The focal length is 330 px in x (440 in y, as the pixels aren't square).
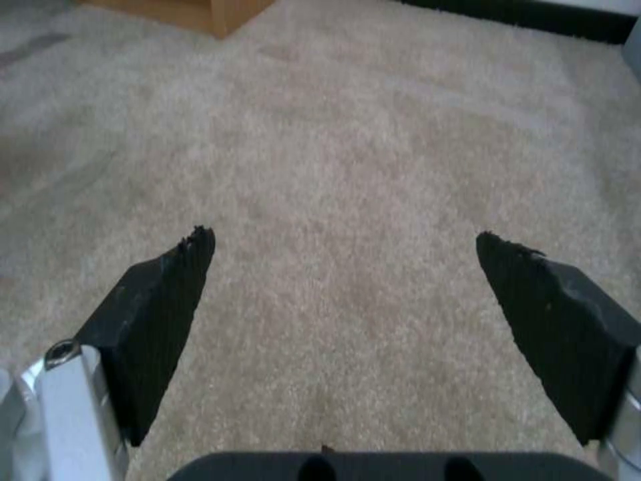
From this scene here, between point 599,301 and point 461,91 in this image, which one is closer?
point 599,301

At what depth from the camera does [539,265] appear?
0.301 feet

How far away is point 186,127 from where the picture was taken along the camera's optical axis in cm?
48.1

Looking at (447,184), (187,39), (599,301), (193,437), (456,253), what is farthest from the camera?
(187,39)

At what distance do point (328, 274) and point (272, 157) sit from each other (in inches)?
6.91

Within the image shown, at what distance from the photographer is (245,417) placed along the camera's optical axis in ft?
0.817

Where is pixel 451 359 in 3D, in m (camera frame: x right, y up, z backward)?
(0.113, -0.077, -0.283)

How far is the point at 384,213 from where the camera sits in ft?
1.280

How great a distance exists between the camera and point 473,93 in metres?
0.586

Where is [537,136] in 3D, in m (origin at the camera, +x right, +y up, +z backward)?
(0.341, 0.124, -0.509)

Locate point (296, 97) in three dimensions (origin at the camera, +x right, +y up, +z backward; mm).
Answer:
(-42, 183, -551)

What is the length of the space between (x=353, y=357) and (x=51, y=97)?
0.570 m

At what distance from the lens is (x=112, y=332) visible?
0.237 ft

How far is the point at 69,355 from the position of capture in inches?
2.62

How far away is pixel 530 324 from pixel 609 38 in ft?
3.227

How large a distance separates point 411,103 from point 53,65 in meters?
0.636

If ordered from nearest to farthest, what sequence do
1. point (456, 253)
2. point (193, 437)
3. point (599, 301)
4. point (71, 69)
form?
point (599, 301)
point (193, 437)
point (456, 253)
point (71, 69)

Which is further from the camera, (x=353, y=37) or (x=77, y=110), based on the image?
(x=353, y=37)

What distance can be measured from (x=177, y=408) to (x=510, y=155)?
0.488 metres

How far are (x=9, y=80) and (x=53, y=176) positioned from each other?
0.266 metres

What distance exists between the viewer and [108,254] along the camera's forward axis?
335 mm

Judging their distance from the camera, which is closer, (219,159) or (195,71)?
(219,159)

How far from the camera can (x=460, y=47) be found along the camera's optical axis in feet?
2.348
